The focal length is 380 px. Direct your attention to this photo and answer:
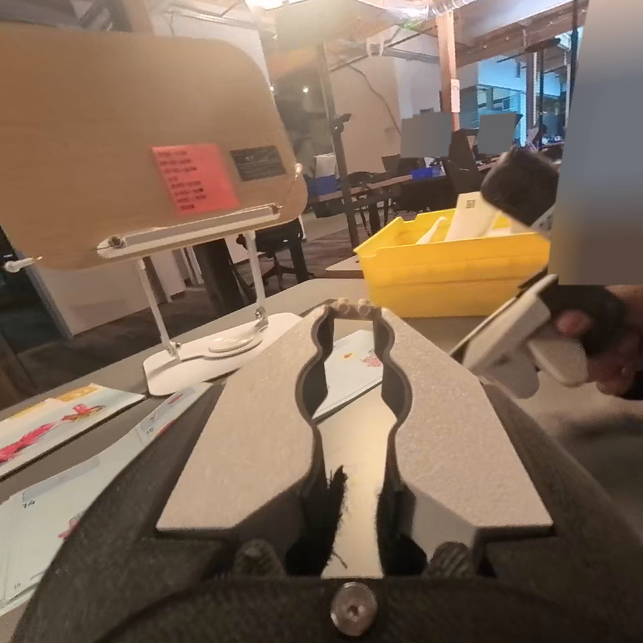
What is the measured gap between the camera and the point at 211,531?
6.3 centimetres

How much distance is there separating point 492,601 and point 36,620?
0.06 metres

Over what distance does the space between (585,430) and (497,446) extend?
0.746 feet

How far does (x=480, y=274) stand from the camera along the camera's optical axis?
43.7cm

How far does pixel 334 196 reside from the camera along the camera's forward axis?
2422 mm

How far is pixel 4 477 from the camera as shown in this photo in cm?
35.3

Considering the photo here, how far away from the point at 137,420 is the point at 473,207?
1.555 ft

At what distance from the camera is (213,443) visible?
80mm

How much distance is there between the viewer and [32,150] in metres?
0.41

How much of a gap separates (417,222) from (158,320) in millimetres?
425

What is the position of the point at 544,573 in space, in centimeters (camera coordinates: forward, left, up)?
(5.2, -3.4, -3.8)

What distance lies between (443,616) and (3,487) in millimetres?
416

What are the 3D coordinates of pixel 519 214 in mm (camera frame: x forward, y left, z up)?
(283, -152, 81)

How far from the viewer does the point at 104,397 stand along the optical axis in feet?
1.52

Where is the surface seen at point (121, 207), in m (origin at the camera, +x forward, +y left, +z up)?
(0.441, 0.210, 0.118)

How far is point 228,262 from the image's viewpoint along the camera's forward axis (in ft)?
10.41

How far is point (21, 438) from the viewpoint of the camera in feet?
1.34
